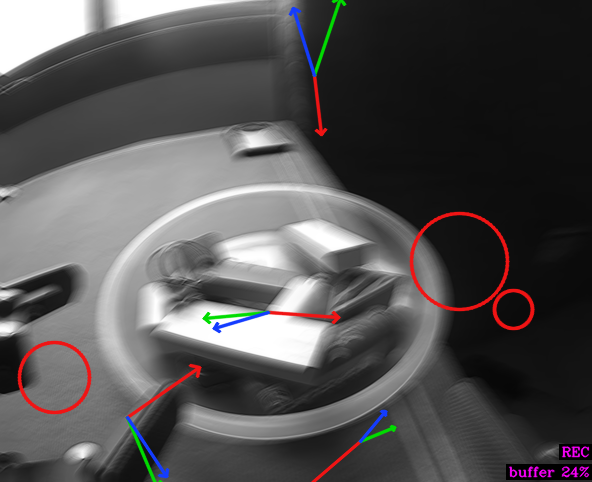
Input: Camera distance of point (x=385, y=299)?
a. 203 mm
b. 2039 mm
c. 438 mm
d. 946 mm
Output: a
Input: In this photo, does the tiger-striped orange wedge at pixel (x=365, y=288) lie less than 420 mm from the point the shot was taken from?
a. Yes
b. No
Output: a
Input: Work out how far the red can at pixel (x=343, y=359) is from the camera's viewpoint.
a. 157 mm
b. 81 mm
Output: a
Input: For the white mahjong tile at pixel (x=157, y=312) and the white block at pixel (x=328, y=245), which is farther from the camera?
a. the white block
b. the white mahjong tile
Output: a
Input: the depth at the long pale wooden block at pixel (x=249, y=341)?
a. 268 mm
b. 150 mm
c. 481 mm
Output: b
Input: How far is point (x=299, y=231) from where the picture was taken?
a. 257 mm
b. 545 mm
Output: a
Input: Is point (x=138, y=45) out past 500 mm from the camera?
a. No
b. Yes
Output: b
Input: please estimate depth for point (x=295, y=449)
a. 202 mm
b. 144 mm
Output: b
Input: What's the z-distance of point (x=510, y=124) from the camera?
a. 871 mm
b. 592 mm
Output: b
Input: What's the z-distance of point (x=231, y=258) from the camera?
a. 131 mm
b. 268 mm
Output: b
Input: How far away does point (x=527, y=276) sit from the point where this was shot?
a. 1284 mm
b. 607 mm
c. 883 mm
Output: c
